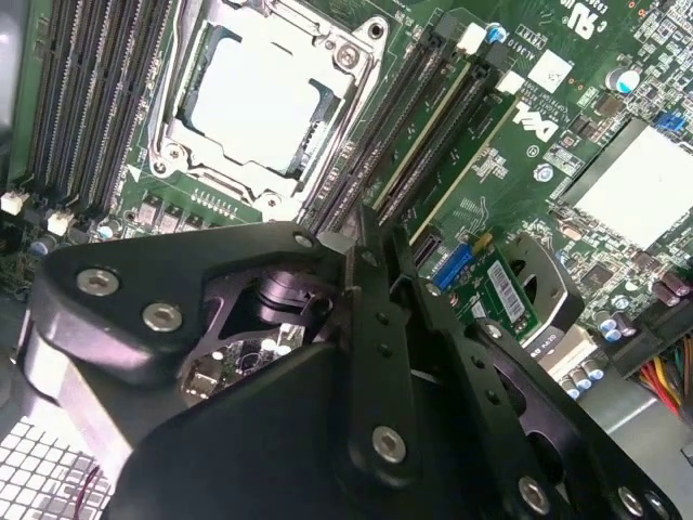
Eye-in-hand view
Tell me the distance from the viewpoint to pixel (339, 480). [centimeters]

The camera is 6.2 centimeters from pixel (339, 480).

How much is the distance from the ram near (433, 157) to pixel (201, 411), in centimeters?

Approximately 14.8 centimeters.

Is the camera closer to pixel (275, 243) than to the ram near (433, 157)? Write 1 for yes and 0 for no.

1

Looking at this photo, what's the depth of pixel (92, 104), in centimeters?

The depth is 17.5 centimeters.

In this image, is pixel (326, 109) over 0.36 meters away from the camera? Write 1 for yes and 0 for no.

0

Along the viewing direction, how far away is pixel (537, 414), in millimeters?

It's about 104 millimeters away.

